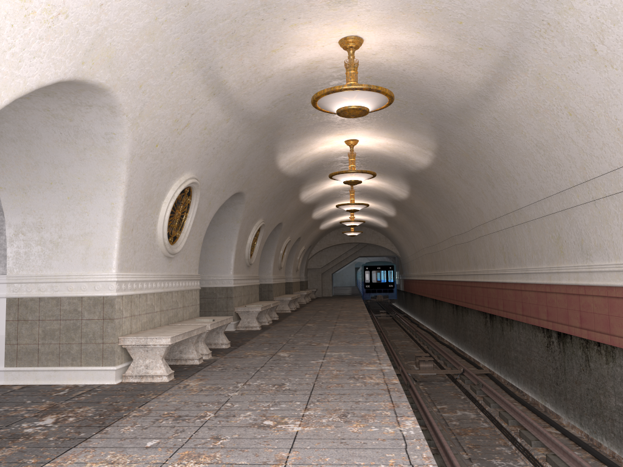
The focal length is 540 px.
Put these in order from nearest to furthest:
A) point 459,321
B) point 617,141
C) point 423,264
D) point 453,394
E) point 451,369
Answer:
point 617,141 < point 453,394 < point 451,369 < point 459,321 < point 423,264

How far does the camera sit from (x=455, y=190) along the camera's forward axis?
11.8 meters

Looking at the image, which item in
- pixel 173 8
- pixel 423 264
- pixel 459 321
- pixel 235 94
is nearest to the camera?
pixel 173 8

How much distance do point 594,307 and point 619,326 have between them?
2.02ft

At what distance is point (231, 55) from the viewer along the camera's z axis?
19.8 feet

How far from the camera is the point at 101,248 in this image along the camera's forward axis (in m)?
6.12

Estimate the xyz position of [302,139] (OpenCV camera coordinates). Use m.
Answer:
(-0.18, -1.82, 10.47)

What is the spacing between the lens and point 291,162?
11695mm

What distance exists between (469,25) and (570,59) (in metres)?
1.11

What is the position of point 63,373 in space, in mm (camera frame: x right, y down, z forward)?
(-2773, 1569, 6035)

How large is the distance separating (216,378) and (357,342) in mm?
3742

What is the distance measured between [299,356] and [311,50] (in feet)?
13.9

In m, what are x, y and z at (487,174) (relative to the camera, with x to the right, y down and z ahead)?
(3.05, -1.02, 9.39)

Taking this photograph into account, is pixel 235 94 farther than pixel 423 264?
No

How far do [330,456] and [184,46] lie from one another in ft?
13.1

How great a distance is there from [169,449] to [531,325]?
7315mm

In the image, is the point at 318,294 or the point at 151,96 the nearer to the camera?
the point at 151,96

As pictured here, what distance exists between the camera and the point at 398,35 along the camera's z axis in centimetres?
638

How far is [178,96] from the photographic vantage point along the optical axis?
5989mm

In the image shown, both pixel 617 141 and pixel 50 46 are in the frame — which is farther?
pixel 617 141

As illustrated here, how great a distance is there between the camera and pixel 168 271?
25.7 feet

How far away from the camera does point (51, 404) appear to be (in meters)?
5.02

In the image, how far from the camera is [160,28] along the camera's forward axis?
189 inches
